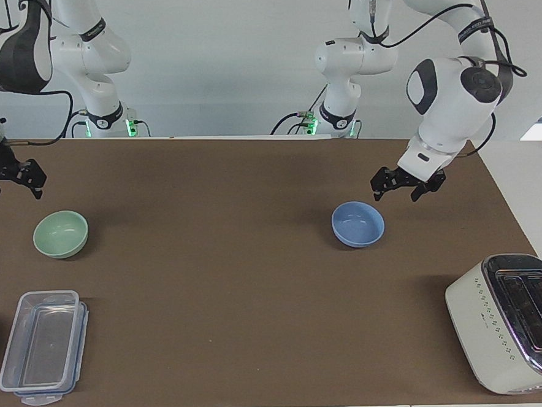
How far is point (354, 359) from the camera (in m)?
0.849
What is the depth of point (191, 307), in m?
0.914
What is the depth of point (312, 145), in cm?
124.4
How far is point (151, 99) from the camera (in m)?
1.861
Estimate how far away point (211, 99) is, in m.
1.874
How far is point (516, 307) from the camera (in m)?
0.743
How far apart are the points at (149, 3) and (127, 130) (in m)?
0.550
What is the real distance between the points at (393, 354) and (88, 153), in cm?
102.5
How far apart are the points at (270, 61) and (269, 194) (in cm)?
87.9
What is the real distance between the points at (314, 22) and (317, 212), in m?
0.944
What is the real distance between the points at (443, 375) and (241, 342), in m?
0.449
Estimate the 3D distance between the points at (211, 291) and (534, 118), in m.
2.180
